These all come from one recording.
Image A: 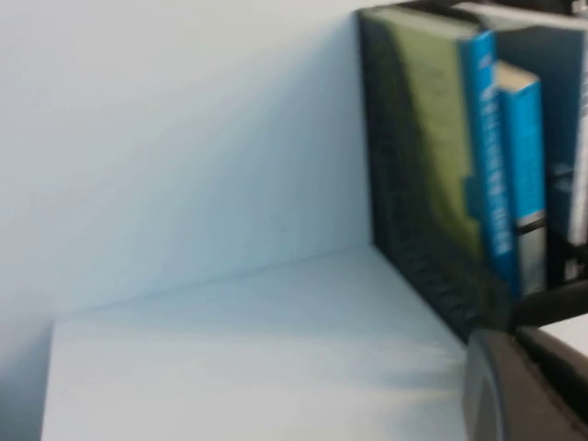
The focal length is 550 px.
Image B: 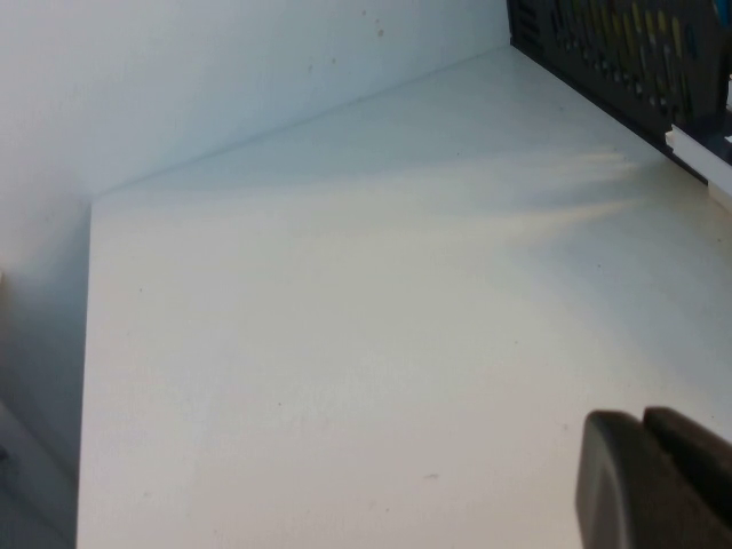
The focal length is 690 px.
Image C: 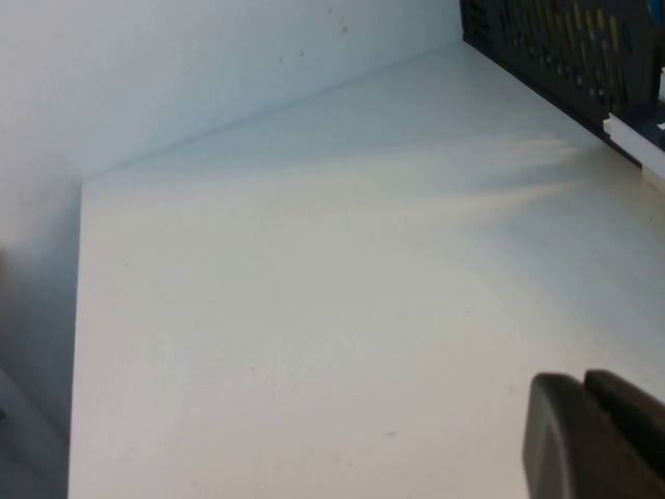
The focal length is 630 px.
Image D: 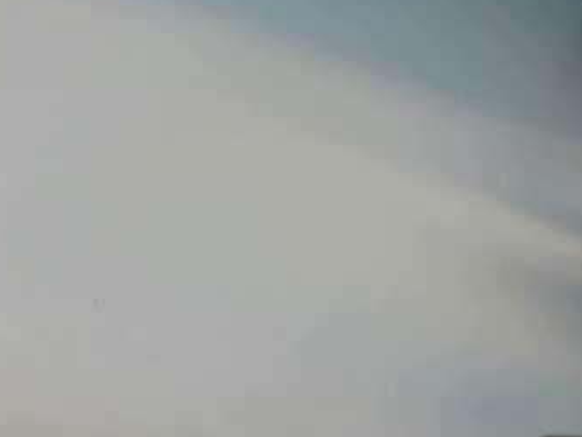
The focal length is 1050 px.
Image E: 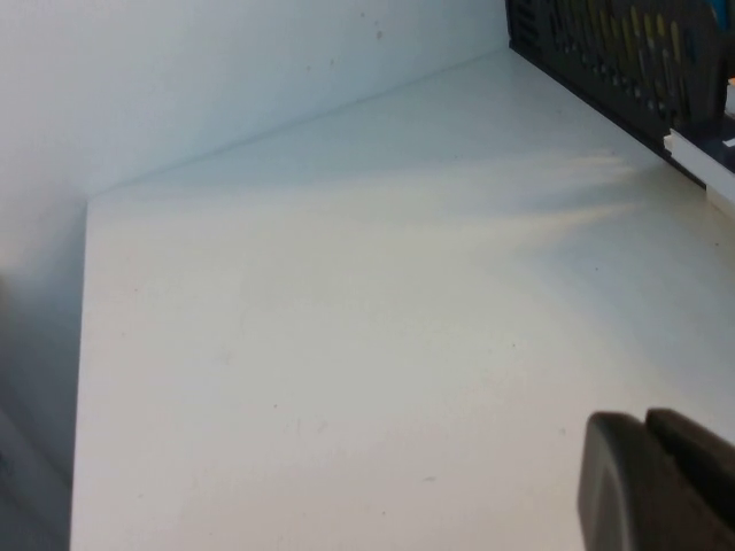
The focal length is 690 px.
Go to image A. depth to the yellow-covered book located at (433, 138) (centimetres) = 48
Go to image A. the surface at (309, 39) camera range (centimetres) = 56
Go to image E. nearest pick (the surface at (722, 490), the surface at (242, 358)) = surface at (722, 490)
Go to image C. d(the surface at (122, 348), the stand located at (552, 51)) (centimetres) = 36
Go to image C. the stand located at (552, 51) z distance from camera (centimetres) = 46
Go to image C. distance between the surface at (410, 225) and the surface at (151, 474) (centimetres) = 22
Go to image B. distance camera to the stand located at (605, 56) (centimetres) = 46
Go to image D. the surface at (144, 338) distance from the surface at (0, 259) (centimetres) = 6
